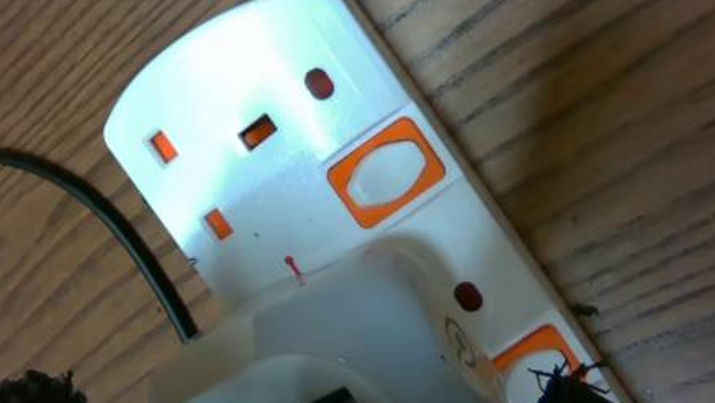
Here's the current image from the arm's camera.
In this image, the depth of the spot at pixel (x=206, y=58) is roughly 0.112 metres.
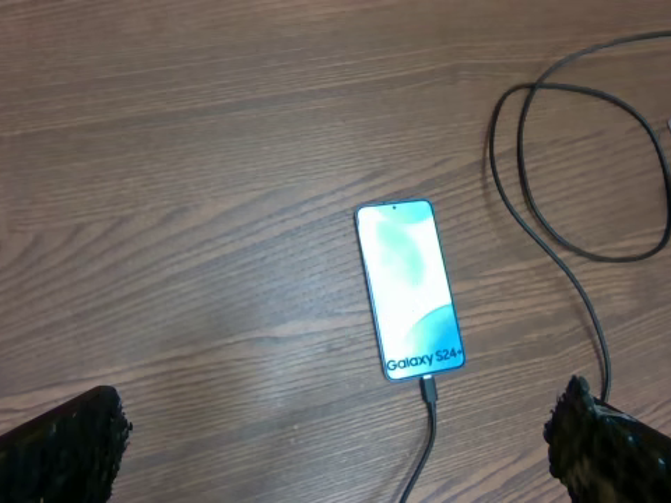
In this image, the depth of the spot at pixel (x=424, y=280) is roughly 0.410 metres.
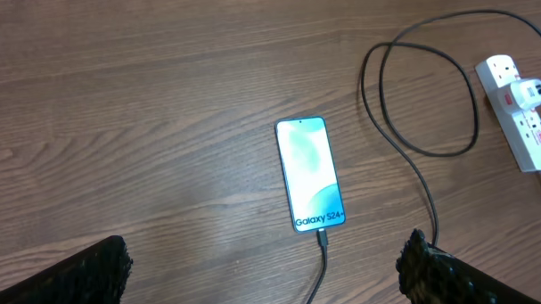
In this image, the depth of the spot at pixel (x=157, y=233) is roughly 0.361 metres.
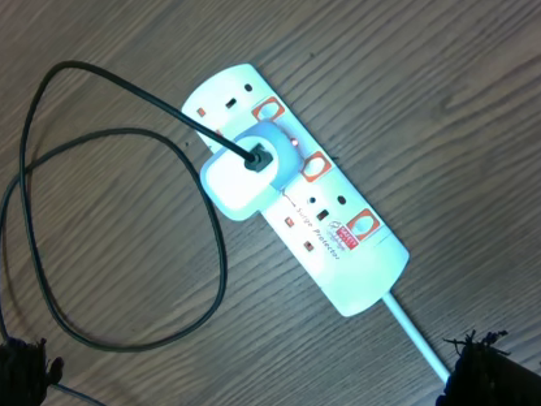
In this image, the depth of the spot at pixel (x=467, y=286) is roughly 0.311 metres.
